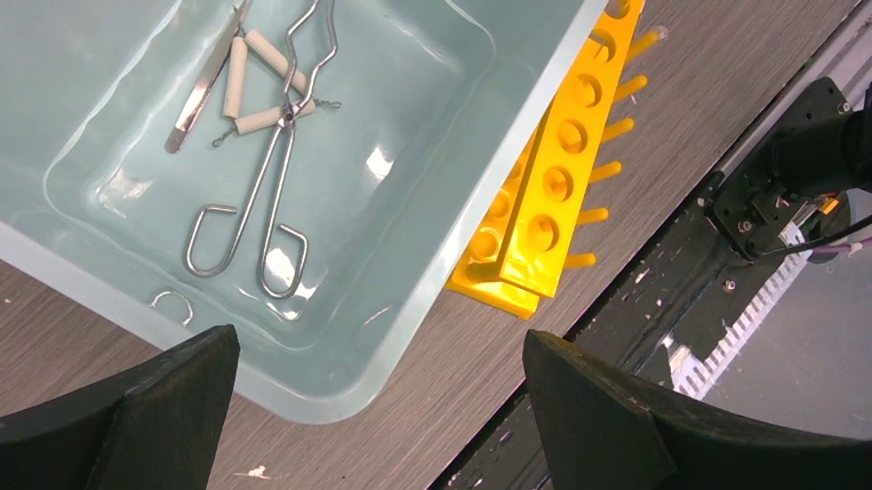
In the gripper's forward direction, the gap from the tips to the teal tub near column 49, row 82 measures 136 millimetres.
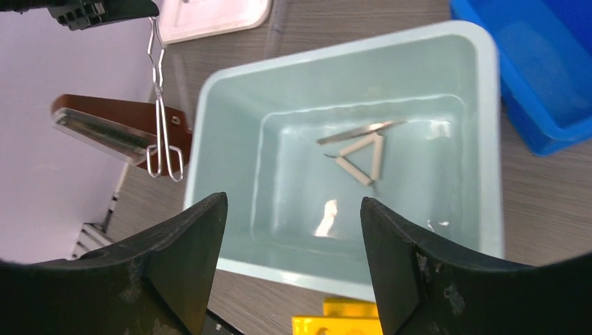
In the gripper's forward direction, the gap from the tips to the blue tray near column 539, row 29 measures 238 millimetres.
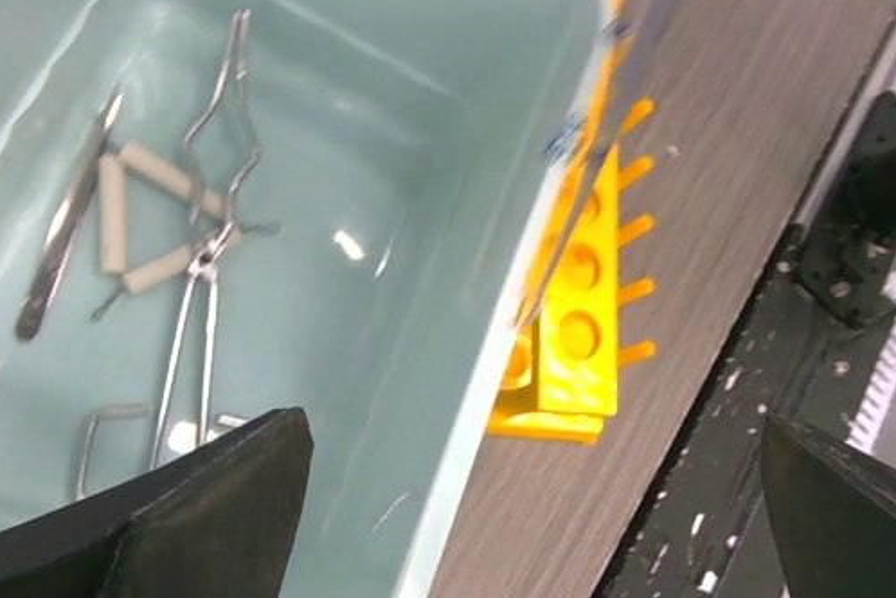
In the gripper's forward direction, the gap from the tips to the pale teal tub near column 18, row 0 measures 186 millimetres.
